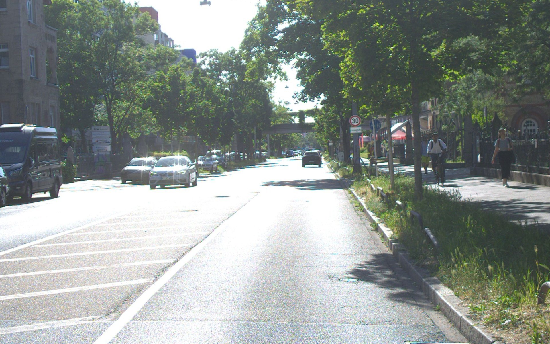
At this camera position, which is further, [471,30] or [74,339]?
[471,30]

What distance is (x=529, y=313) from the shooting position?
26.0 feet

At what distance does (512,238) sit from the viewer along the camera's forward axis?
12.3 metres

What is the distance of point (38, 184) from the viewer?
112ft

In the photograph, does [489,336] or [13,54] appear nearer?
[489,336]

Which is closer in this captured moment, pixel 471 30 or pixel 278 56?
pixel 471 30

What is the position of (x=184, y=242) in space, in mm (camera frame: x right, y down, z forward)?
(-1483, 1228, 16474)

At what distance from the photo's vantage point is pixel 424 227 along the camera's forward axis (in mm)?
14775

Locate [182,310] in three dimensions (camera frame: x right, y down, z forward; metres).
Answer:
(-0.90, 1.39, 9.71)

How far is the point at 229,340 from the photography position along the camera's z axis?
811 cm

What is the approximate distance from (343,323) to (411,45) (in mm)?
10627

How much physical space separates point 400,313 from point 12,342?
146 inches

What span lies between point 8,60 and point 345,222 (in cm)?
4475

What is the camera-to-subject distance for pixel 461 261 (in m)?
11.3

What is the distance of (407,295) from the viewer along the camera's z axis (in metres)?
10.8

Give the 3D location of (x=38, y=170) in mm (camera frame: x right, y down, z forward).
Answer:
(-8089, 87, 33878)

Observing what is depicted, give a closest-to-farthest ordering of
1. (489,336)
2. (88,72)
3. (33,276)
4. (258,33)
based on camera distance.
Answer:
(489,336)
(33,276)
(258,33)
(88,72)

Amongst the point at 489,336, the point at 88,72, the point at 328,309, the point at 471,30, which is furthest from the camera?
the point at 88,72

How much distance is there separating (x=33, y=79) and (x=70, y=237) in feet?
147

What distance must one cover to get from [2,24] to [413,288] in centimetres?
5332

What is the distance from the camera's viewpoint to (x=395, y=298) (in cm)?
1053

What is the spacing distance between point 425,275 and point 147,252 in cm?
497

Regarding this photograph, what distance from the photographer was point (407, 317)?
9.48m
